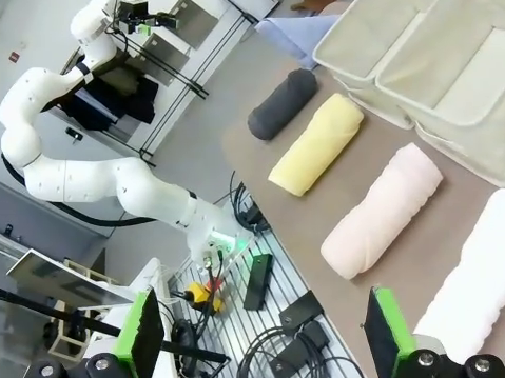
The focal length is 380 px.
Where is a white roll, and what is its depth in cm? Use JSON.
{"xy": [461, 316], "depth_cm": 36.2}
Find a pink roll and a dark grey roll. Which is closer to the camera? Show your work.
Pink roll: pixel (409, 179), depth ~ 52.1 cm
Dark grey roll: pixel (292, 95), depth ~ 90.5 cm
Compare the depths: 52.1 < 90.5
Answer: pink roll
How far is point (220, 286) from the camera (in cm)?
109.5
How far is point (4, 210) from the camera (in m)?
3.973
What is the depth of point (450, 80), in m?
0.595
